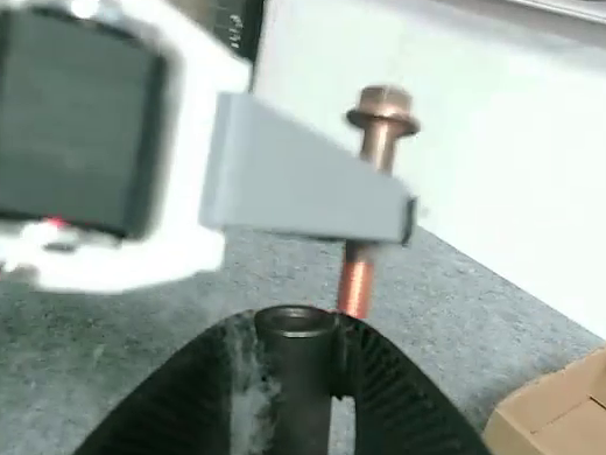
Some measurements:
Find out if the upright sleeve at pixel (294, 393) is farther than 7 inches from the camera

No.

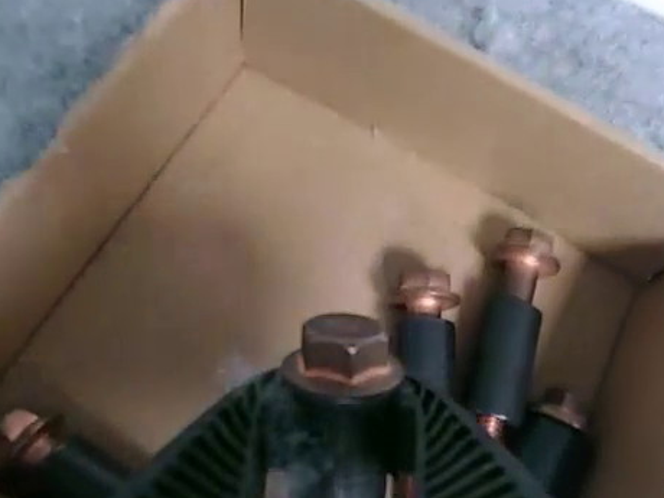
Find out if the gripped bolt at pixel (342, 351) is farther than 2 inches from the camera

Yes.

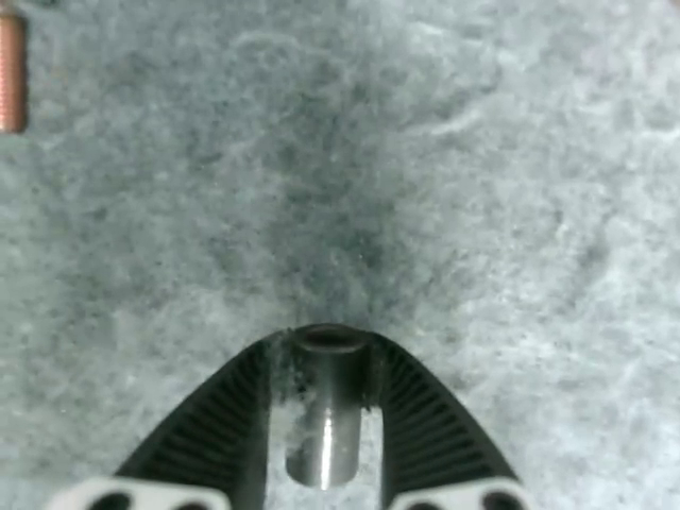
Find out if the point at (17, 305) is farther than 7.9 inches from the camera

No.

